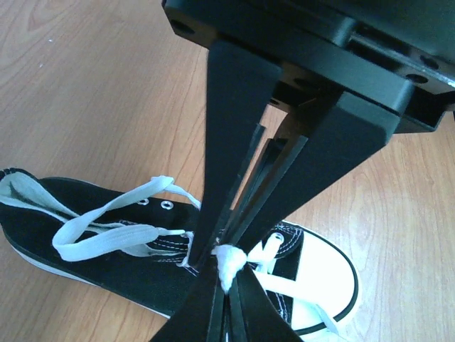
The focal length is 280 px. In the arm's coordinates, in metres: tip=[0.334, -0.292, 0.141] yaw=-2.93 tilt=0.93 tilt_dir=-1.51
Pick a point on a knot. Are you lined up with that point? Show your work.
Knot: pixel (231, 258)
Going straight down, the gripper lands at: (226, 272)
Offset right in the image ~ -0.002 m
Offset up in the image ~ 0.002 m
Image right, in the arm's axes = (cos(yaw), sin(yaw)) = (cos(-2.93), sin(-2.93)) = (-0.978, -0.210)
Image up, in the arm's axes = (-sin(yaw), cos(yaw)) = (0.210, -0.978)
Move = offset right * image right + offset up * image up = -0.002 * (-0.978, -0.210) + 0.002 * (0.210, -0.978) = (0.002, -0.002) m
Target = tip + move = (0.334, -0.292) + (0.002, -0.002) = (0.336, -0.294) m
Length of the move = sqrt(0.002**2 + (-0.002)**2) = 0.003 m
Lined up (within 0.02 m)? 0.003 < 0.02, so yes
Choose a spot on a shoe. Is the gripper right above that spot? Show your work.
Shoe: pixel (124, 244)
Going straight down, the gripper lands at: (226, 272)
Offset right in the image ~ -0.044 m
Offset up in the image ~ 0.021 m
Image right, in the arm's axes = (cos(yaw), sin(yaw)) = (cos(-2.93), sin(-2.93)) = (-0.978, -0.210)
Image up, in the arm's axes = (-sin(yaw), cos(yaw)) = (0.210, -0.978)
Move = offset right * image right + offset up * image up = -0.044 * (-0.978, -0.210) + 0.021 * (0.210, -0.978) = (0.047, -0.011) m
Target = tip + move = (0.334, -0.292) + (0.047, -0.011) = (0.381, -0.303) m
Length of the move = sqrt(0.047**2 + (-0.011)**2) = 0.048 m
Lined up (within 0.02 m)? 0.048 >= 0.02, so no
